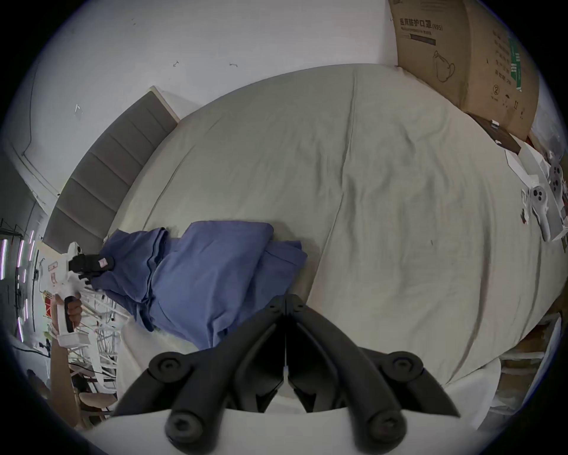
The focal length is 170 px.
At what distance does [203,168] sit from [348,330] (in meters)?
0.434

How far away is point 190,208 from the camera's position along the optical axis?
1.028 ft

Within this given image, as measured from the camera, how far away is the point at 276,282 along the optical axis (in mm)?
165

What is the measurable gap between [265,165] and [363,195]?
0.181m

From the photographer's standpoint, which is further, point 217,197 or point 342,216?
point 217,197

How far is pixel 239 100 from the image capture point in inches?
23.17

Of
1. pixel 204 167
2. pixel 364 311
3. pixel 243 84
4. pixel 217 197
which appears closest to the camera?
pixel 364 311

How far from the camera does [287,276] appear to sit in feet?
0.542

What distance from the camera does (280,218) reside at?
0.231m

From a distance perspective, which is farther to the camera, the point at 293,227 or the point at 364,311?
the point at 293,227

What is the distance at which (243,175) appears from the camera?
0.302 meters

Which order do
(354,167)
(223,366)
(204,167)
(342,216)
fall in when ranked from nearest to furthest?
(223,366)
(342,216)
(354,167)
(204,167)

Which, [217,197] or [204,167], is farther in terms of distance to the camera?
[204,167]

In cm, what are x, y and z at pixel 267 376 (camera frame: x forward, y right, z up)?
(6.3, -0.8, -7.5)

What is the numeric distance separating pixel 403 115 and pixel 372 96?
126mm

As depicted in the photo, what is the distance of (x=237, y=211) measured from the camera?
10.39 inches

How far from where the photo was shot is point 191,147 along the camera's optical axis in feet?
1.599

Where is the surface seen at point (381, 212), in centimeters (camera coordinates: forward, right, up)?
(18.9, 12.3, 1.9)

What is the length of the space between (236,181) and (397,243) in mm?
280

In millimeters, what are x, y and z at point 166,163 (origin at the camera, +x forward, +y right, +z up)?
(519, -458, 248)

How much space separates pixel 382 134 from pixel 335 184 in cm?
16.0

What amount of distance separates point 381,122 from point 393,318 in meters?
0.351

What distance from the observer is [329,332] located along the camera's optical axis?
64 mm
